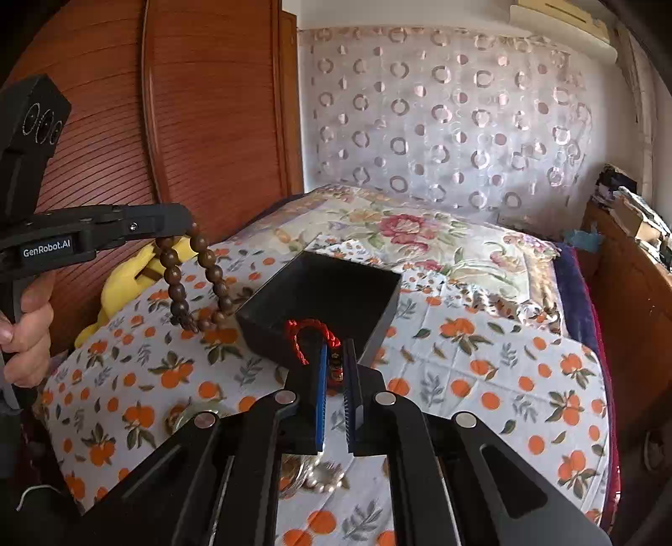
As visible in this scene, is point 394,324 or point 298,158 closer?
point 394,324

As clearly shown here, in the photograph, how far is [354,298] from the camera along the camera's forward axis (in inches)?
12.01

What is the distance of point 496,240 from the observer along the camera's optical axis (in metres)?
1.003

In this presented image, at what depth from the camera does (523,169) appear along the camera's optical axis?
1.389 m

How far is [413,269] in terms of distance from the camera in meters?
0.825

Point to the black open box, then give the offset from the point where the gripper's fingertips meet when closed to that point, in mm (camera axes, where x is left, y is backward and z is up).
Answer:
(324, 294), offset (14, -192, 23)

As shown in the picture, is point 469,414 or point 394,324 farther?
point 394,324

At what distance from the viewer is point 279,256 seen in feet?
1.375

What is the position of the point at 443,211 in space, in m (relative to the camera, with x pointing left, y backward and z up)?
(-0.880, -1.913, 0.587)

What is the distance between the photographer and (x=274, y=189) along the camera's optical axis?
1.288 meters

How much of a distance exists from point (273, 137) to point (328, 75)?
1140 mm

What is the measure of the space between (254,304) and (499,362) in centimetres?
27.1

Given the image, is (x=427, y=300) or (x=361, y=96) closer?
(x=427, y=300)

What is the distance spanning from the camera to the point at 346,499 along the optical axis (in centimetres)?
14.3

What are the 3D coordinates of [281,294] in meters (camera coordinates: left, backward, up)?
(0.062, -0.294, -0.012)

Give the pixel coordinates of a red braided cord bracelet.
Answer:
(309, 332)

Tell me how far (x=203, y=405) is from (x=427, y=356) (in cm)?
23.2

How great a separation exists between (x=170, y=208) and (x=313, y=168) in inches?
92.41

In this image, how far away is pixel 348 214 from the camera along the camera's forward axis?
1.200 m
